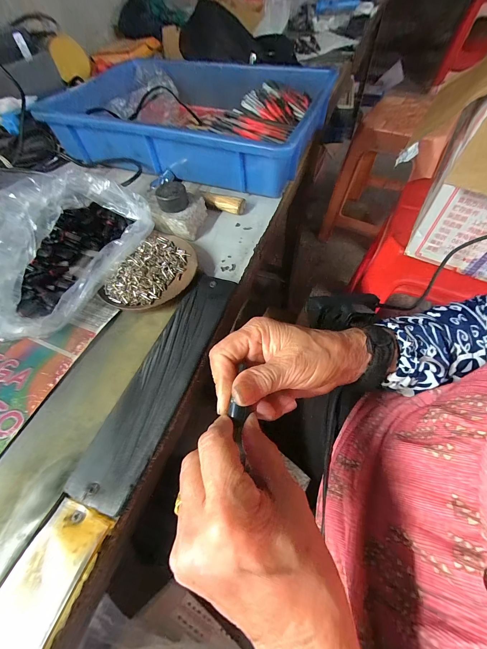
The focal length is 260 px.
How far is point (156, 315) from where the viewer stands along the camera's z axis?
282 mm

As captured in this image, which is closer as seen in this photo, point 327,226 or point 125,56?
point 125,56

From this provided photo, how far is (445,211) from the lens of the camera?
1.338 ft

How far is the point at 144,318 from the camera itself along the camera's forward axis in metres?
0.283

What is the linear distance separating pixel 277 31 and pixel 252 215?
627 millimetres

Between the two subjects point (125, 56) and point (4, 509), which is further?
point (125, 56)

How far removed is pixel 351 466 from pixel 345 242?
1186 mm

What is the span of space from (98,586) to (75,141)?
0.572 meters

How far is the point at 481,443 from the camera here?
0.511ft

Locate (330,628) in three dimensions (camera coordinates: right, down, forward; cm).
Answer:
(3.7, 12.9, 11.2)

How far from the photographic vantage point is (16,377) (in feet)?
0.839

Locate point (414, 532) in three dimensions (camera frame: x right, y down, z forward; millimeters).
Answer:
(110, 134, 170)

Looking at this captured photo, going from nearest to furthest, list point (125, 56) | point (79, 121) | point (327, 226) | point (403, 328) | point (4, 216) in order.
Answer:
1. point (403, 328)
2. point (4, 216)
3. point (79, 121)
4. point (125, 56)
5. point (327, 226)

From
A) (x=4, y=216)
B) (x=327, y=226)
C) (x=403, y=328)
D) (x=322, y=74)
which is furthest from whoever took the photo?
(x=327, y=226)

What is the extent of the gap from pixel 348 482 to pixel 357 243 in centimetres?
119.4

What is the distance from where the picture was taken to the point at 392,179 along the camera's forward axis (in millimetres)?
1302

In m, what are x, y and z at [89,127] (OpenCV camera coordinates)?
(-0.235, -0.301, 0.404)

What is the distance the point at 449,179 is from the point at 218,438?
0.411 m

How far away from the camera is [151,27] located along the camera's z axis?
0.685 metres

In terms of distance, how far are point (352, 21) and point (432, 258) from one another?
43.32 inches

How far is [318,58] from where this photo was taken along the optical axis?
763 millimetres

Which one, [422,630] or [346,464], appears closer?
[422,630]

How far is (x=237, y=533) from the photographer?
4.34 inches
